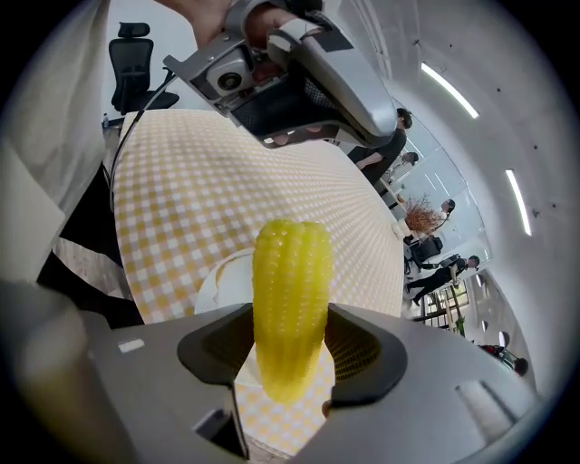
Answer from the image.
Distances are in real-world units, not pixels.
how far away is the spot at 404,230 from the spot at 322,217 They're about 58.4 centimeters apart.
What distance separates the spot at 199,284 from the camera? 12.7 centimeters from the camera.
The spot at 401,204 and the spot at 228,241: distance? Somewhere around 328.7 centimeters.
Distance, the spot at 199,284 to the spot at 369,184? Best guess: 106.3 centimeters.
